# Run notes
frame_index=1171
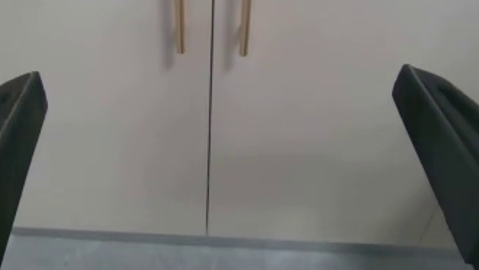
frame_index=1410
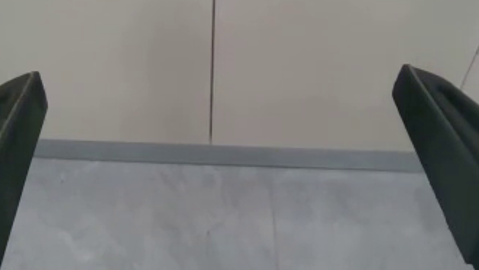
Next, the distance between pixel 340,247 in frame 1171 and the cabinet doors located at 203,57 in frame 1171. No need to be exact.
63 centimetres
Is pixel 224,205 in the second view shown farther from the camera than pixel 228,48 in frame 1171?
Yep
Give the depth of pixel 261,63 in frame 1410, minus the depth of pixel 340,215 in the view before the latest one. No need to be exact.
-15 centimetres
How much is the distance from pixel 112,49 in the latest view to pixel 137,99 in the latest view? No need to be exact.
11 centimetres
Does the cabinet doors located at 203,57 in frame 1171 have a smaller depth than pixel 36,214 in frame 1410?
Yep
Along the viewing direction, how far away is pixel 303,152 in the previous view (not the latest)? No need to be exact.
80 centimetres
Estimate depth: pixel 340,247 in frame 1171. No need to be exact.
110 centimetres
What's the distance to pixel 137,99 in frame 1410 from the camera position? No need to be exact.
83 centimetres
